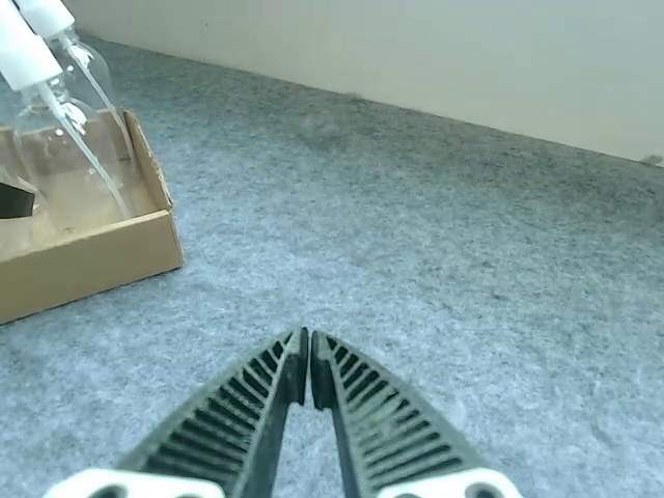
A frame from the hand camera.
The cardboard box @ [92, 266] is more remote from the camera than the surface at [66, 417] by 0.042 metres.
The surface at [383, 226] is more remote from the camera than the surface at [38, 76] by 0.106 metres.
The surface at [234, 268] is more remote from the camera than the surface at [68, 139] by 0.051 metres.
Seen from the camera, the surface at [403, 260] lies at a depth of 0.286 metres.
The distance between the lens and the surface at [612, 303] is 0.263 metres.
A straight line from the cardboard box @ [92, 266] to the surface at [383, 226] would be 0.173 metres long.
